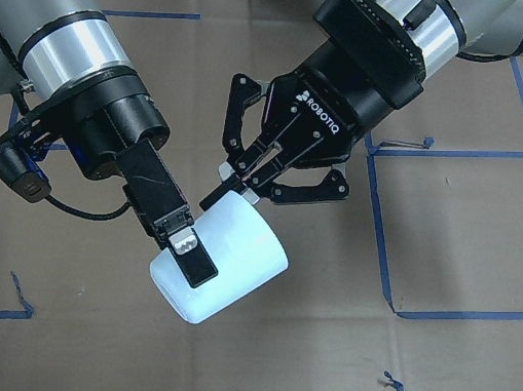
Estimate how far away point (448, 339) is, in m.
0.856
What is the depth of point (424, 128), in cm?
101.0
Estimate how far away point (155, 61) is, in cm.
103.7
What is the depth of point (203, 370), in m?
0.820
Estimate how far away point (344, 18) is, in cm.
47.2
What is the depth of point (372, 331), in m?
0.854
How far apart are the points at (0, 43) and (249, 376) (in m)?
0.447
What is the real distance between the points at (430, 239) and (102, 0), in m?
0.607
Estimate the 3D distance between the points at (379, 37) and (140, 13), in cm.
69.4
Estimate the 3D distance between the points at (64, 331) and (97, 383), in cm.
7.6
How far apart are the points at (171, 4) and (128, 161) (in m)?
0.684
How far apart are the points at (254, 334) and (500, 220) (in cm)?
36.4
